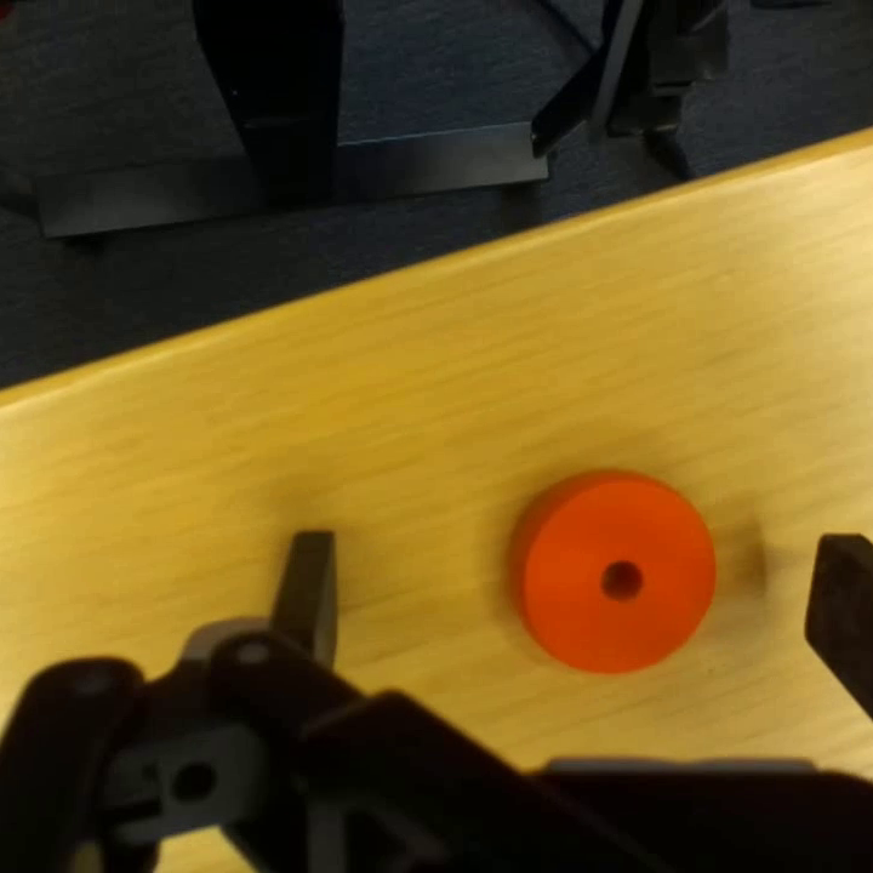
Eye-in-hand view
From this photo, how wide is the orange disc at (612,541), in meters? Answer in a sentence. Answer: The span of the orange disc at (612,541) from edge to edge is 0.036 metres.
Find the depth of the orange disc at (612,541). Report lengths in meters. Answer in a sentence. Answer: Along the camera's viewing axis, the orange disc at (612,541) is 0.158 metres out.
